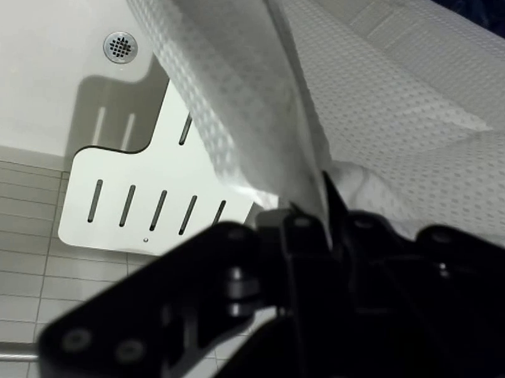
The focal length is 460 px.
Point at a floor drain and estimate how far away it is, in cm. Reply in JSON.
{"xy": [118, 44], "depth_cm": 154.8}
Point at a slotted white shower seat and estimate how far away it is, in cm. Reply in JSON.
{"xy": [146, 197], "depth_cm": 128.8}
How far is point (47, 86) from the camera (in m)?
1.573
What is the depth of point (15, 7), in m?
1.418
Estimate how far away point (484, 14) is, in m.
1.406
